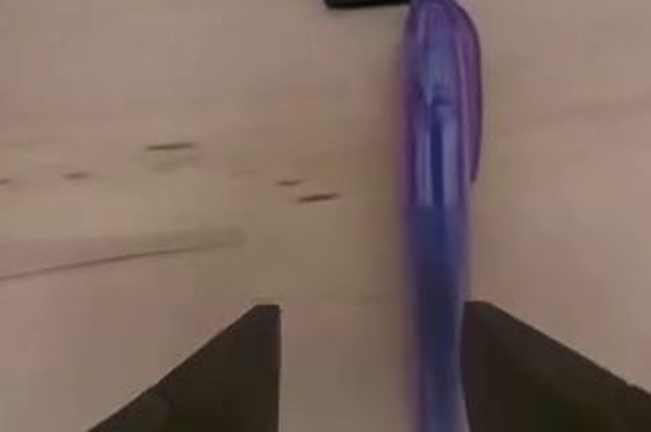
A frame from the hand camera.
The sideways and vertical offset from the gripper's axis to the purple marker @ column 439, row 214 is 0.5 in to the right and 0.6 in up.
